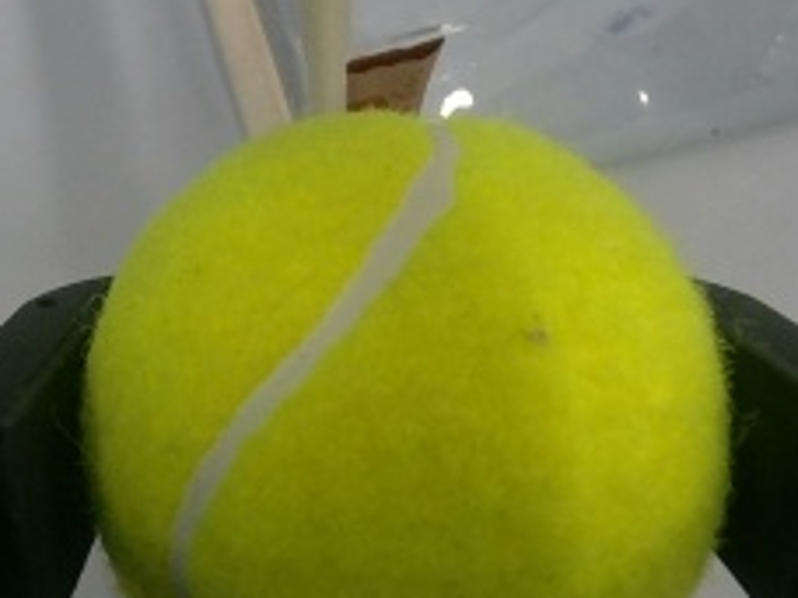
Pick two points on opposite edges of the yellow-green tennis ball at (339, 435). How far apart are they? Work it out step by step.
Physical size ≈ 6.3 cm
Edges: (85, 435), (726, 435)
Apparent size = 726 - 85 = 641 px
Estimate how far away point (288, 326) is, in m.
0.07
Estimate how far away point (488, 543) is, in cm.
6.1
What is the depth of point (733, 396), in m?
0.09
